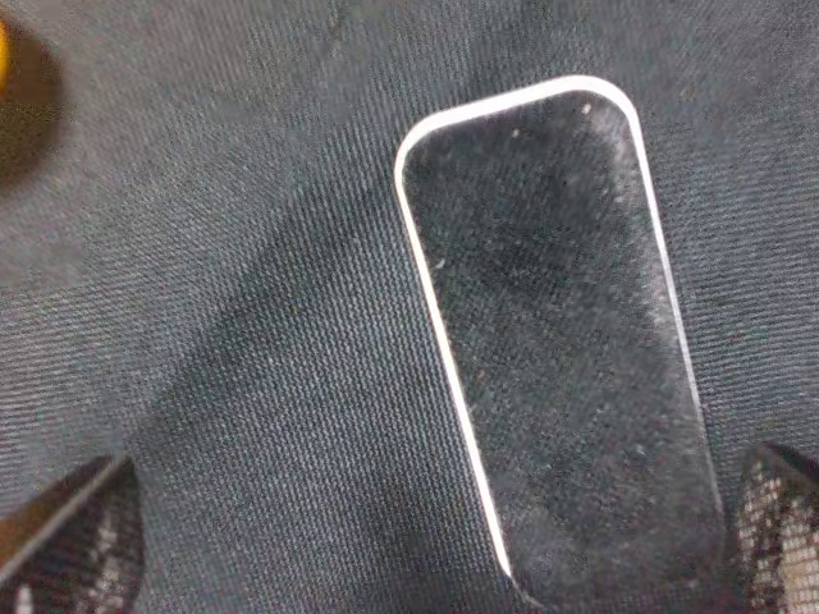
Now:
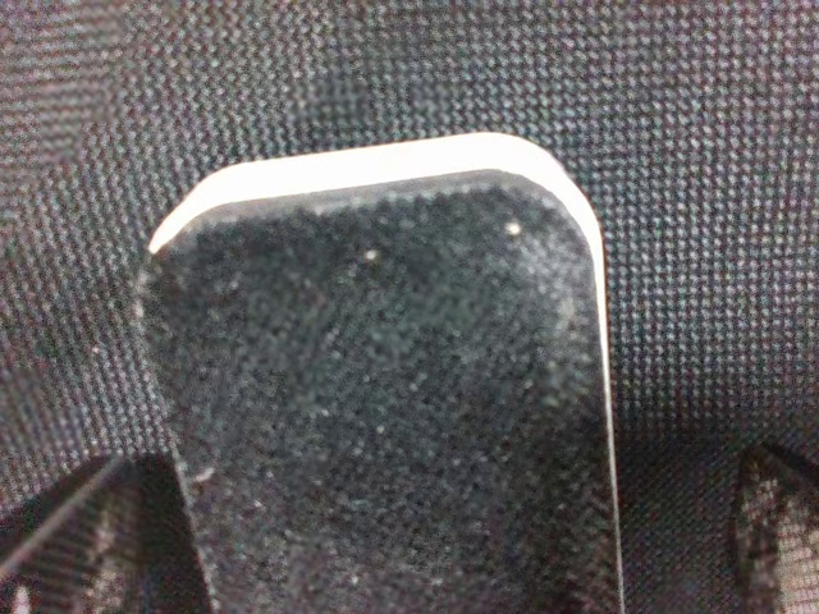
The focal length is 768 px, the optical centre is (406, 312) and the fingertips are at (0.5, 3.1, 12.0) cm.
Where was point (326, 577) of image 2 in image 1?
[509, 318]
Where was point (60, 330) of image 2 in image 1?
[336, 230]
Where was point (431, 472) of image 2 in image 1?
[559, 249]
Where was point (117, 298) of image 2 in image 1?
[366, 207]
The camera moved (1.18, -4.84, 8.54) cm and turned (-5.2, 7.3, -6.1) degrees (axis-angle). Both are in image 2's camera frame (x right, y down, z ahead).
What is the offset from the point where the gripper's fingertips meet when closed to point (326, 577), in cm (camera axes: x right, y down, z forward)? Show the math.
Match in image 1: (509, 318)
Lens distortion: small
With the camera's turn undone = (509, 318) rotated by (5.2, -7.3, 6.1) degrees = (413, 254)
Parallax in y = 254 - 577 = -323 px
Pixels from centre = 254 - 312 = -58 px
Depth = (focal length * move down - pixels from centre * move ahead) / parallax = (768 * (-4.84) - (-58) * 8.54) / (-323) = (-3717.12 - (-495.32)) / (-323) = -3221.8 / (-323) = 10.0 cm
Right of the camera = (x - centre x) * depth / focal length = (326 - 406) * 10.0 / 768 = -1.0 cm
Down from the camera = (y - centre y) * depth / focal length = (577 - 312) * 10.0 / 768 = 3.5 cm
From the fingertips = (right, down, depth) - fingertips = (-1.0, 3.5, 10.0) - (0.5, 3.1, 12.0) = (-1.5, 0.4, -2.0) cm
Between the fingers? yes
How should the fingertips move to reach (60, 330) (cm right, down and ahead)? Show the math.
Match in image 1: (336, 230)
Lens distortion: small
With the camera's turn undone = (336, 230) rotated by (5.2, -7.3, 6.1) degrees = (247, 144)
Parallax in x = 247 - 60 = 187 px
Pixels from centre = 247 - 406 = -159 px
Depth = (focal length * move right - pixels from centre * move ahead) / parallax = (768 * 1.18 - (-159) * 8.54) / 187 = (906.24 - (-1357.86)) / 187 = 2264.1 / 187 = 12.1 cm
Right of the camera = (x - centre x) * depth / focal length = (60 - 406) * 12.1 / 768 = -5.5 cm
Down from the camera = (y - centre y) * depth / focal length = (330 - 312) * 12.1 / 768 = 0.3 cm
From the fingertips = (right, down, depth) - fingertips = (-5.5, 0.3, 12.1) - (0.5, 3.1, 12.0) = (-6.0, -2.8, 0.1) cm
Between the fingers? no
